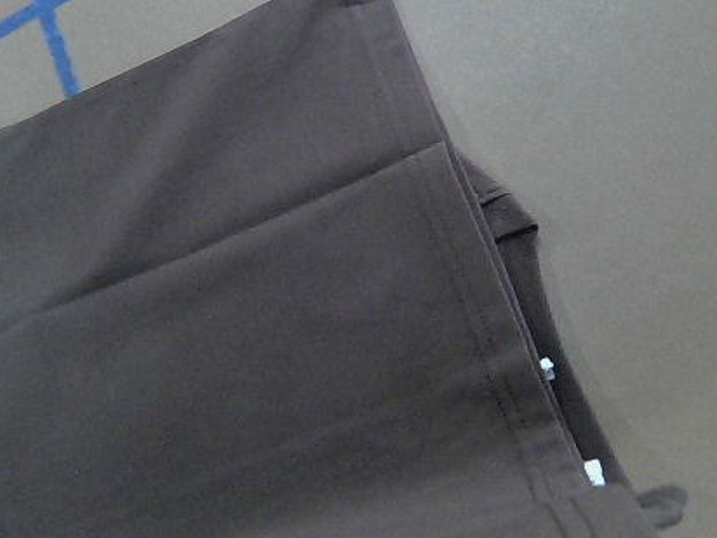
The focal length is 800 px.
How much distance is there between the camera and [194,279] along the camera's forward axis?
1.294 ft

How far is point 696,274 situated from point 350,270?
0.498 feet

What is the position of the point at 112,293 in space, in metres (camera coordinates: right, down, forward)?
(-0.123, 0.012, 0.403)

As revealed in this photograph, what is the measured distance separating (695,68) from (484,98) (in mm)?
93

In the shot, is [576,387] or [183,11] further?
[183,11]

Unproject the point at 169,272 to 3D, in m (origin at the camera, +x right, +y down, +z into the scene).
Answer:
(-0.093, 0.002, 0.398)

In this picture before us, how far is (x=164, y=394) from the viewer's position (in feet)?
1.264

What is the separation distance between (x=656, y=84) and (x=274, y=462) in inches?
9.56

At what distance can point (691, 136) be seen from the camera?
354 mm

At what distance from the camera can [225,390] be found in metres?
0.379

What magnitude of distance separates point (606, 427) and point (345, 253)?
140 mm

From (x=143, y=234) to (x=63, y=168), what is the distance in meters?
0.062

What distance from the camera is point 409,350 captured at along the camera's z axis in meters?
0.363

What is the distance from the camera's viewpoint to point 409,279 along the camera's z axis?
370 millimetres

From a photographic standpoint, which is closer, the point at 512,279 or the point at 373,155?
the point at 512,279

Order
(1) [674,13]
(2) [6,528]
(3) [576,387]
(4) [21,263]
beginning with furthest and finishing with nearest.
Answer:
(4) [21,263] > (2) [6,528] > (1) [674,13] > (3) [576,387]

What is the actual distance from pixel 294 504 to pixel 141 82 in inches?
9.02

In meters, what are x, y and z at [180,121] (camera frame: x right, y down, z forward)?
(-0.091, -0.076, 0.414)

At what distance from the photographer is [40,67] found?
441 mm

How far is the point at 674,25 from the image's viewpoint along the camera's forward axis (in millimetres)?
366

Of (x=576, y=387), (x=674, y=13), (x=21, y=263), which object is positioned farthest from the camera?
(x=21, y=263)

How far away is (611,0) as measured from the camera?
0.374 m
